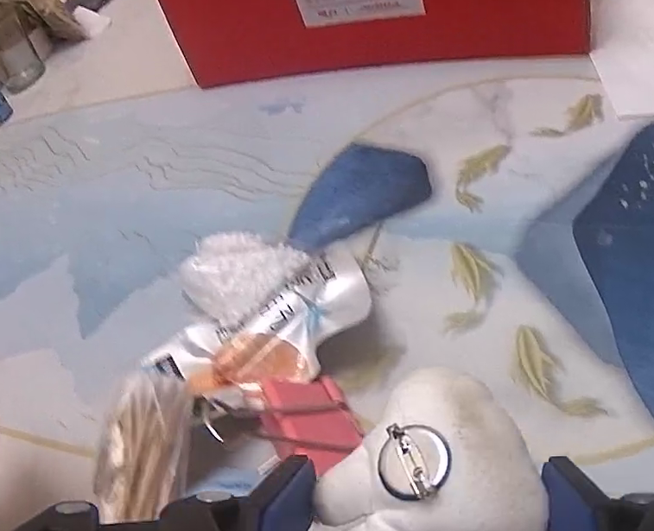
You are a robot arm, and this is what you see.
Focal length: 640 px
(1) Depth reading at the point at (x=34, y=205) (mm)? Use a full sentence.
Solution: The distance between the lens and the point at (x=34, y=205) is 448 millimetres.
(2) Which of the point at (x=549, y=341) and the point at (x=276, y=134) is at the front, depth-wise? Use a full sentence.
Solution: Of the point at (x=549, y=341) and the point at (x=276, y=134), the shallower in depth is the point at (x=549, y=341).
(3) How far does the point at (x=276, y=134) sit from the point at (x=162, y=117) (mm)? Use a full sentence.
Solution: distance from the point at (x=162, y=117) to the point at (x=276, y=134) is roughly 115 millimetres
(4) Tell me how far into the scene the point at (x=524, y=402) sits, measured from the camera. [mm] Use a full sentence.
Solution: The point at (x=524, y=402) appears at a camera distance of 234 millimetres.
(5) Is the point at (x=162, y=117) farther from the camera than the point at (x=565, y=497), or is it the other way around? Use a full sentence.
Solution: Between the point at (x=162, y=117) and the point at (x=565, y=497), the greater distance from the camera belongs to the point at (x=162, y=117).
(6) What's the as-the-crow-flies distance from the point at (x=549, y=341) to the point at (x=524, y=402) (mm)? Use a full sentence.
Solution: The point at (x=549, y=341) and the point at (x=524, y=402) sit about 29 millimetres from each other.
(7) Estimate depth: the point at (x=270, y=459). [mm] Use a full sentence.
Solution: Seen from the camera, the point at (x=270, y=459) lies at a depth of 250 millimetres.
